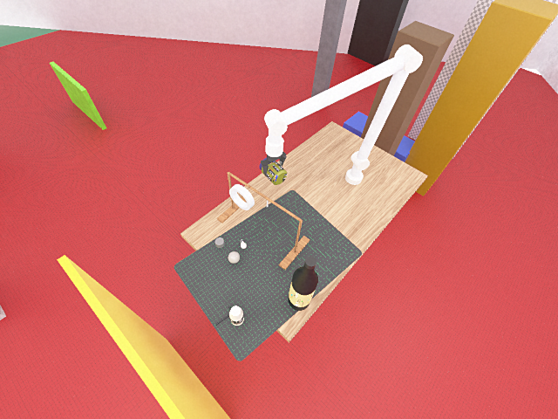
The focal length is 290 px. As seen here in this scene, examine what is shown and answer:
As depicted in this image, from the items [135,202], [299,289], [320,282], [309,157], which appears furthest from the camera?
[135,202]

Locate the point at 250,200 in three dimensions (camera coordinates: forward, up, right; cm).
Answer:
(102.1, 3.2, -10.1)

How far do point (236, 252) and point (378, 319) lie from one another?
117.3 centimetres

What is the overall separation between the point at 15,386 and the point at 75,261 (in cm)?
70.1

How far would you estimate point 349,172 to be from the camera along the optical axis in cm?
131.4

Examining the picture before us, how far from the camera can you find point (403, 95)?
1.704 meters

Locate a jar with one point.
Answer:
[275,173]

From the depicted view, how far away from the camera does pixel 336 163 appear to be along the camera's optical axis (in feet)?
4.569

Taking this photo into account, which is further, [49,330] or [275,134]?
[49,330]

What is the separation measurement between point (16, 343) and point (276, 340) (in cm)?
144.7

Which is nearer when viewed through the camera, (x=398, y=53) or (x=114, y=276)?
(x=398, y=53)

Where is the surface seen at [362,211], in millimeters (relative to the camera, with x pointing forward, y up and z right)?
(1230, -9, 356)

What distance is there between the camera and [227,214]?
1.174 m

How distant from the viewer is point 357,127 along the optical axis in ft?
7.761

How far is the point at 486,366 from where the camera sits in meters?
1.643

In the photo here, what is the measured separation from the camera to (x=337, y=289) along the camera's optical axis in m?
1.867

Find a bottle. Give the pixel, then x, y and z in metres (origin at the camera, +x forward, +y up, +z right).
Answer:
(236, 315), at (0.867, -0.319, -0.127)

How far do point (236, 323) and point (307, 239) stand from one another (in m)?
0.404

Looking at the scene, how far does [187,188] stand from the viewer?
2.294 m
